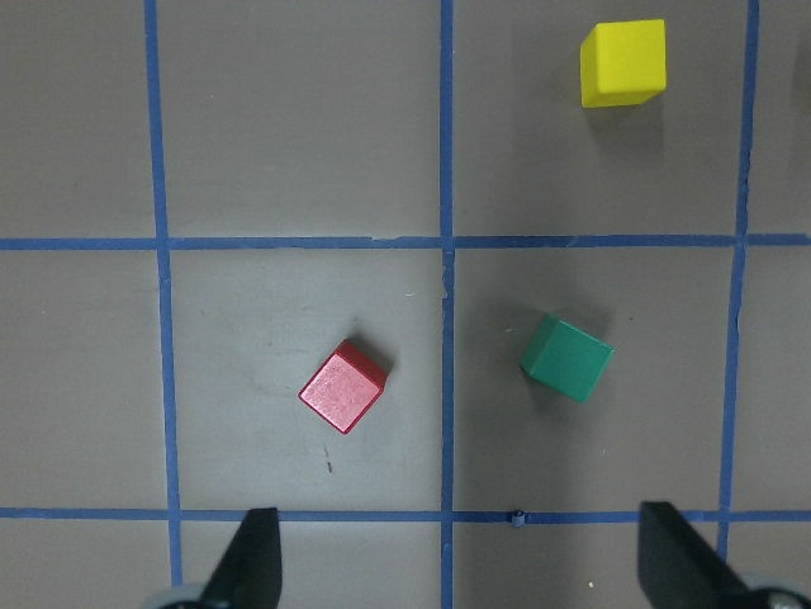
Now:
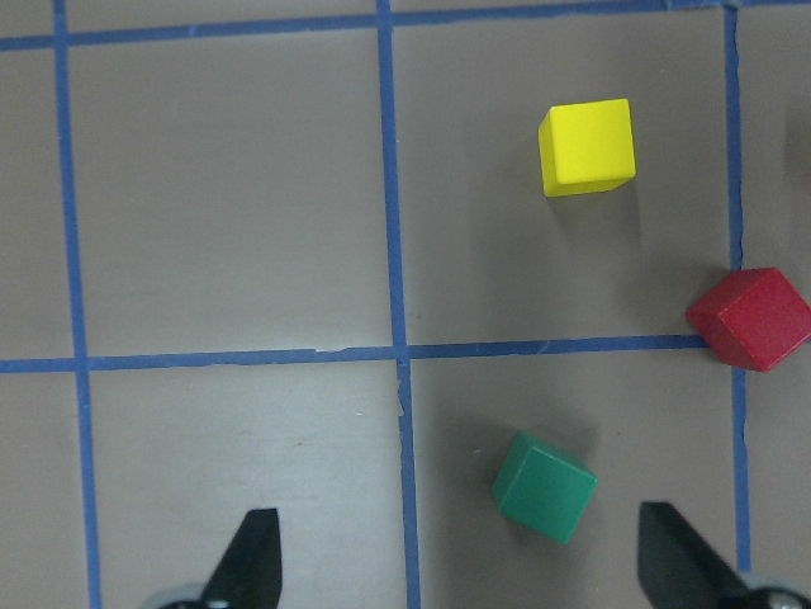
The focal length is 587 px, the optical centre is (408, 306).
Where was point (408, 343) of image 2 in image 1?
[454, 234]
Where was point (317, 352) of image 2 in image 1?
[373, 239]
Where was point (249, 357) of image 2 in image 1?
[313, 242]
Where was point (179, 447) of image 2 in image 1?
[249, 319]
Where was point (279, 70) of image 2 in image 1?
out of view
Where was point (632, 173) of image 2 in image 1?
[663, 86]
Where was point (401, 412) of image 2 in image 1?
[444, 295]
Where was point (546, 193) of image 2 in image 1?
[583, 104]
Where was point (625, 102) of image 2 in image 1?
[661, 22]
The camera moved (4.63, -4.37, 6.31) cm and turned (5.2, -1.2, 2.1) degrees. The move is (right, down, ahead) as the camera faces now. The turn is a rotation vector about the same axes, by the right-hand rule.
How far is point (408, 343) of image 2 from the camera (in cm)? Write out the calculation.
Match in image 1: (454, 234)
Lens distortion: small
Without the rotation = (454, 234) rotated by (-5.2, 1.2, -2.1) degrees = (464, 286)
Disparity in y = 286 - 343 = -57 px
Pixels from centre = 286 - 306 = -20 px
Depth = (focal length * move down - pixels from centre * move ahead) / disparity = (587 * (-4.37) - (-20) * 6.31) / (-57) = (-2565.19 - (-126.2)) / (-57) = -2438.99 / (-57) = 42.8 cm
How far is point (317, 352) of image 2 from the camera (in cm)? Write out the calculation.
Match in image 1: (373, 239)
Lens distortion: small
Without the rotation = (373, 239) rotated by (-5.2, 1.2, -2.1) degrees = (384, 294)
Disparity in x = 384 - 317 = 67 px
Pixels from centre = 384 - 408 = -24 px
Depth = (focal length * move right - pixels from centre * move ahead) / disparity = (587 * 4.63 - (-24) * 6.31) / 67 = (2717.81 - (-151.44)) / 67 = 2869.25 / 67 = 42.8 cm
